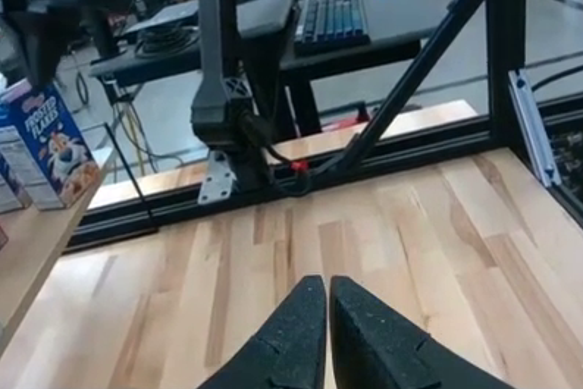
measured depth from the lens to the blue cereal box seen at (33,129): 48.4 cm
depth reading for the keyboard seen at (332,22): 106.2 cm
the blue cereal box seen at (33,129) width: 8.2 cm
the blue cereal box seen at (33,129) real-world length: 12.9 cm
